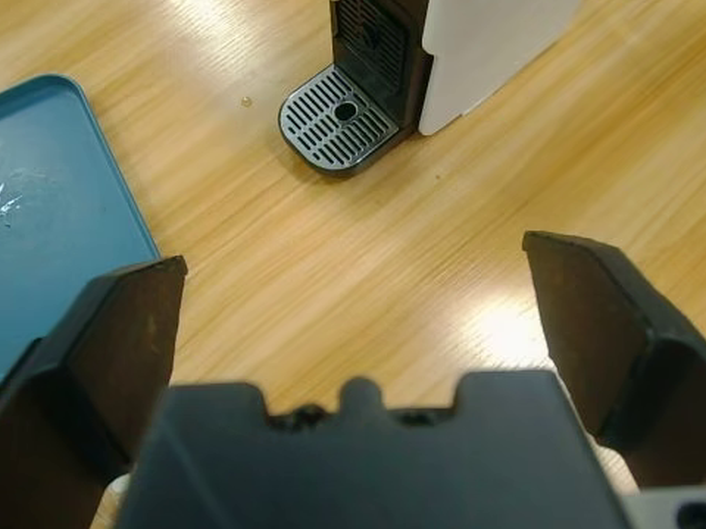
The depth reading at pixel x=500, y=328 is 33.4 centimeters.
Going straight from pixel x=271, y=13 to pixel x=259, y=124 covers 11.8 centimeters.
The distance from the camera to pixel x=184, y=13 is 42.0 centimeters.
